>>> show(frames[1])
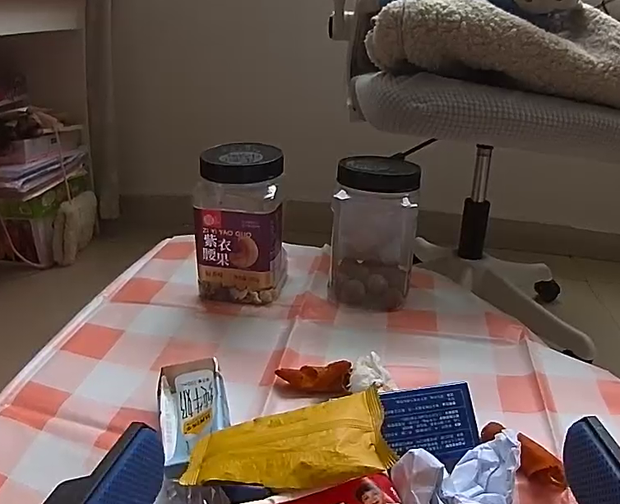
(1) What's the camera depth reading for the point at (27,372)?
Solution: 17.6 in
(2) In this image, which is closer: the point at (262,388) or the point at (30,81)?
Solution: the point at (262,388)
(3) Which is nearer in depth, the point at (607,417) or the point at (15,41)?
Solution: the point at (607,417)
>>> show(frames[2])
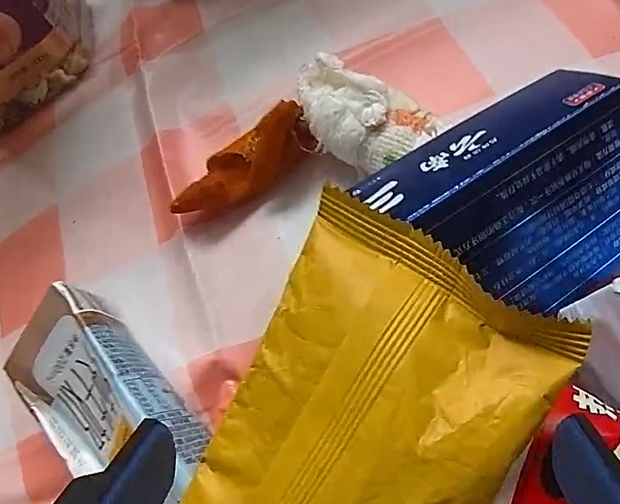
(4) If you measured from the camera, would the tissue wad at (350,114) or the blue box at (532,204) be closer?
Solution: the blue box
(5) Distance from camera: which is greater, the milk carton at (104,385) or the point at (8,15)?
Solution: the point at (8,15)
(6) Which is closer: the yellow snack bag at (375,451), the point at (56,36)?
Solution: the yellow snack bag at (375,451)
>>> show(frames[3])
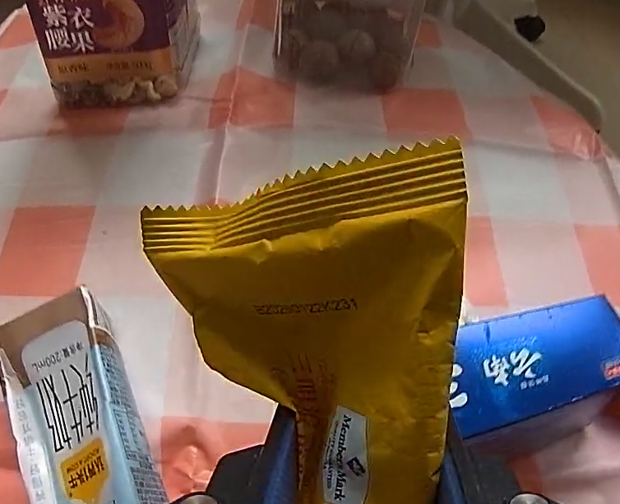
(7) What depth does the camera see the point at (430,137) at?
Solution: 11.9 in
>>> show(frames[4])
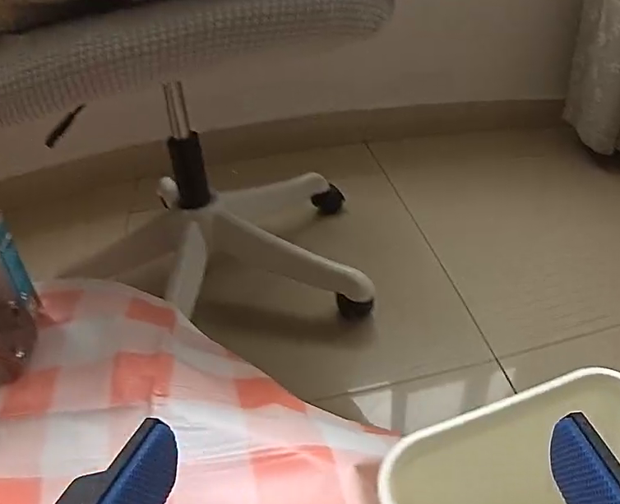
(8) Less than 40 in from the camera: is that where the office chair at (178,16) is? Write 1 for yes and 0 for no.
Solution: 1
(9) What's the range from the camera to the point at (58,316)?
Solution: 17.9 in
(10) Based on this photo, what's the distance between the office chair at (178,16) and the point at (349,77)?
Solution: 34.3 in
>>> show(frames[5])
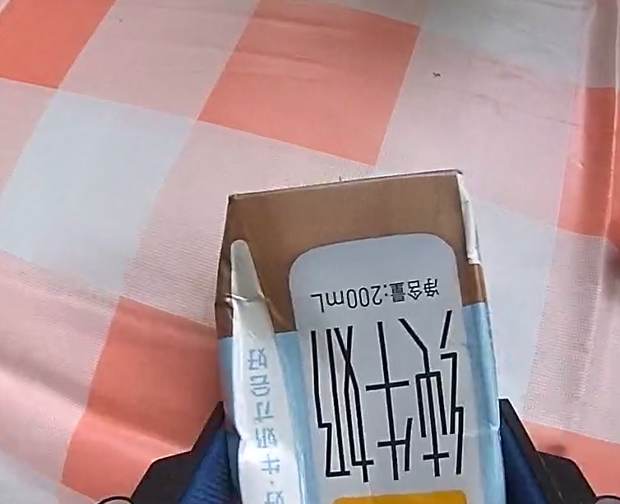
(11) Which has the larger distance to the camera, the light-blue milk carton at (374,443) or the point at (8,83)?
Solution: the point at (8,83)
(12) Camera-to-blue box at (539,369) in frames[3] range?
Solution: 6.4 in
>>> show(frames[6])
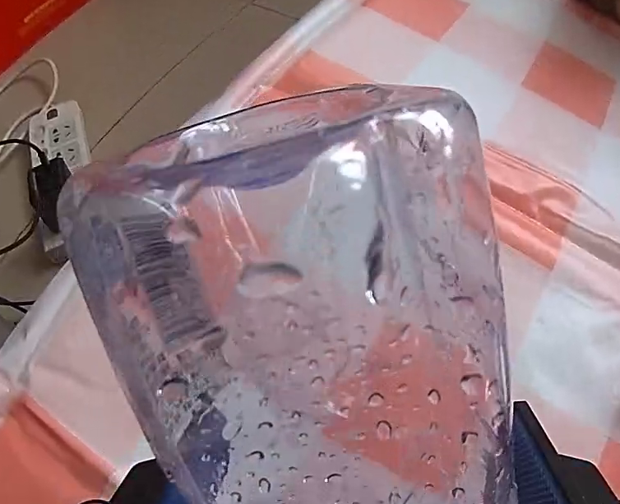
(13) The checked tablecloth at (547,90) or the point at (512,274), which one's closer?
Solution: the point at (512,274)
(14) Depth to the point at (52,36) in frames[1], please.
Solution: 49.7 in
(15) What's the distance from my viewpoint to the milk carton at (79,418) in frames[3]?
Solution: 6.8 in
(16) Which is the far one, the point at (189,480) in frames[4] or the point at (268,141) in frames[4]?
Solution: the point at (268,141) in frames[4]
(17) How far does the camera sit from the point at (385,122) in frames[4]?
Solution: 50.5 in
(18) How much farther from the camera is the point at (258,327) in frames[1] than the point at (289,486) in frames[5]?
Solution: 17.4 in
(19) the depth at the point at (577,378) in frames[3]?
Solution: 6.3 in
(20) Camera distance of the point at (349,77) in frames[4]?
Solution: 47.6 in
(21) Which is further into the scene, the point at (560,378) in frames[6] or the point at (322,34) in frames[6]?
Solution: the point at (322,34) in frames[6]
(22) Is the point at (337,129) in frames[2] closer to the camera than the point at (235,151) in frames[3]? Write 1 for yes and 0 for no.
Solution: 1
